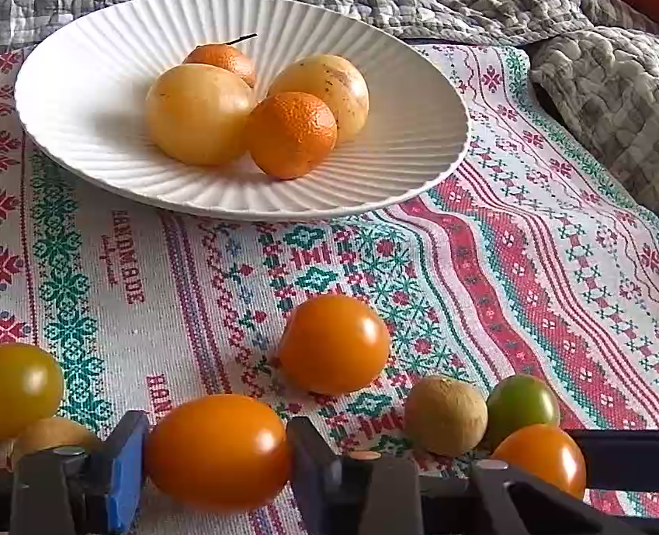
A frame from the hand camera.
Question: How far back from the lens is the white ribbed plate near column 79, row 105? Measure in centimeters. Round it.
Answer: 24

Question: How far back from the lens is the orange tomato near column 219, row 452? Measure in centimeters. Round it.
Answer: 13

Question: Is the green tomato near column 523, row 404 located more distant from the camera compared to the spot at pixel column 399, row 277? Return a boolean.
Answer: false

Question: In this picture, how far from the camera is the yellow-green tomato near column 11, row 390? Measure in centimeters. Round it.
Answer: 14

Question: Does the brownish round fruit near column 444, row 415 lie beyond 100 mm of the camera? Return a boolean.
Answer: true

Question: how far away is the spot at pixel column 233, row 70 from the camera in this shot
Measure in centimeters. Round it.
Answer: 27

